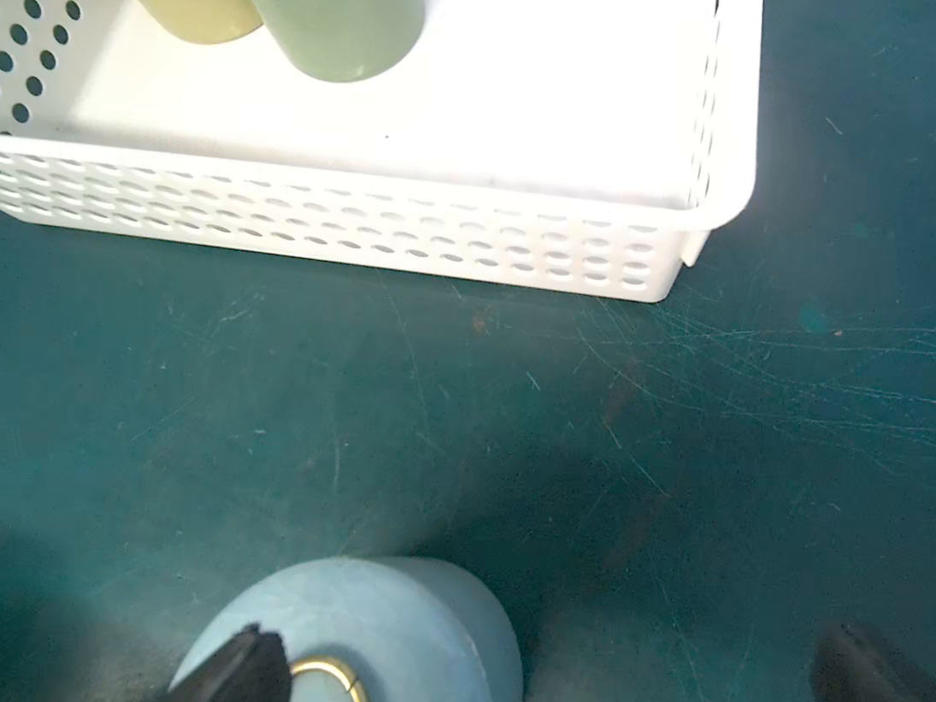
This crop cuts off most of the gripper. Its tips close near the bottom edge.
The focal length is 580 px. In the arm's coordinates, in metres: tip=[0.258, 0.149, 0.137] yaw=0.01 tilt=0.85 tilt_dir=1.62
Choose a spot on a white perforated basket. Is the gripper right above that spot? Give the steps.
White perforated basket: pixel (549, 154)
Where the gripper would land: (559, 632)
Offset right in the picture ~ -0.003 m
Offset up in the picture ~ 0.201 m
Picture right, in the arm's axes = (cos(yaw), sin(yaw)) = (cos(0.01), sin(0.01)) = (1.000, 0.010)
Picture up, in the arm's axes = (-sin(yaw), cos(yaw)) = (-0.010, 1.000)
Move = offset right * picture right + offset up * picture up = -0.003 * (1.000, 0.010) + 0.201 * (-0.010, 1.000) = (-0.005, 0.201) m
Goal = tip + move = (0.258, 0.149) + (-0.005, 0.201) = (0.253, 0.350) m
Length of the move = sqrt((-0.005)**2 + 0.201**2) = 0.201 m
Lined up (within 0.02 m)? 0.201 >= 0.02, so no
